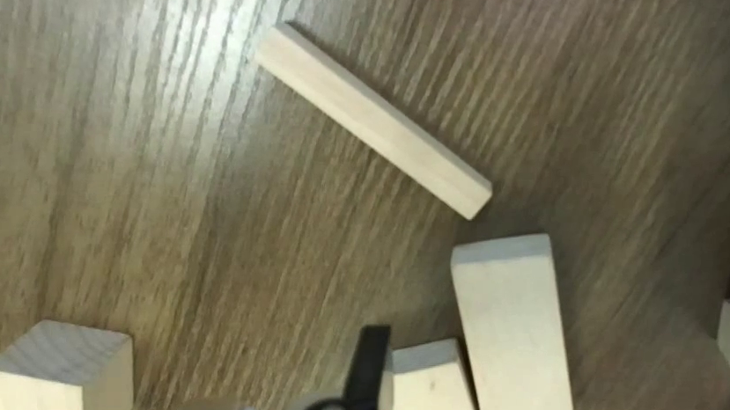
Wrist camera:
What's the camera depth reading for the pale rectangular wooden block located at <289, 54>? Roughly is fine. 158 mm.
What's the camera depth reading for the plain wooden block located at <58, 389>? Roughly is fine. 182 mm.
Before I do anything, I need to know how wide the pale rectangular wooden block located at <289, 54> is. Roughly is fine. 12 mm.
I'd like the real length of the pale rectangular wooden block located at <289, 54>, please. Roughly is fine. 68 mm.
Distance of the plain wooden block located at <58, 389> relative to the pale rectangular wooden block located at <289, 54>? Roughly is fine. 115 mm.
